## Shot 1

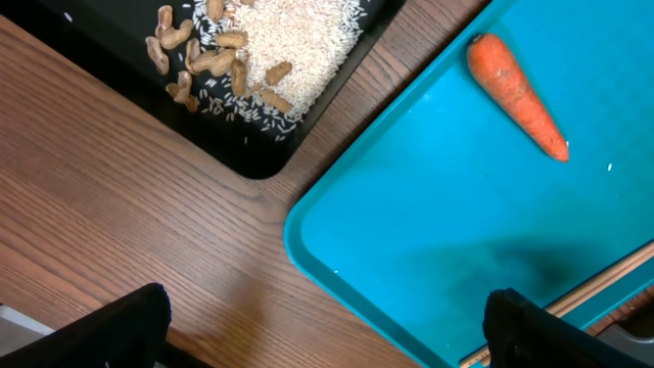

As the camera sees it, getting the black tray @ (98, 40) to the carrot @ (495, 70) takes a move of 11.7in right, 1.2in down and 0.7in back.
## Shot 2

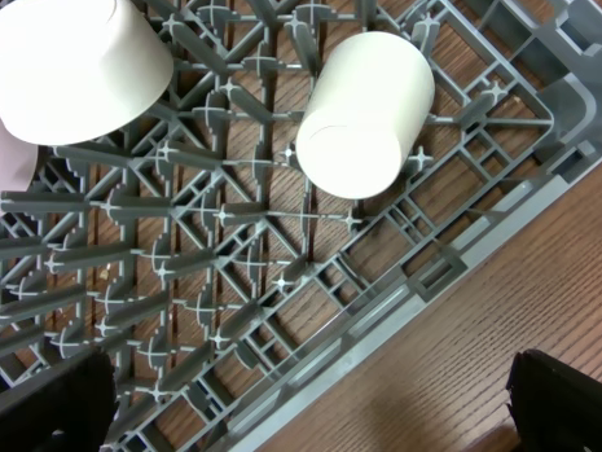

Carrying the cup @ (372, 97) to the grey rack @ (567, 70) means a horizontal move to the right in the frame.
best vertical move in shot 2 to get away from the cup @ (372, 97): down
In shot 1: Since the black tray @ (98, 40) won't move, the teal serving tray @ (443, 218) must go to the left in the image to meet it.
